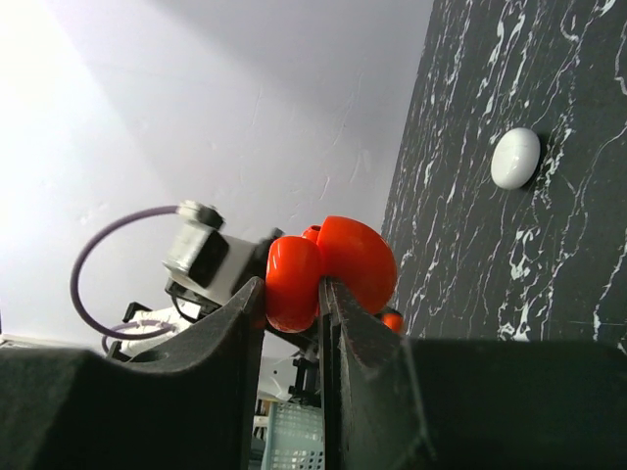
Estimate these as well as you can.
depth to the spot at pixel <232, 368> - 2.9 inches
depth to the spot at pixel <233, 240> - 12.6 inches
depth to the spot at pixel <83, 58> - 32.5 inches
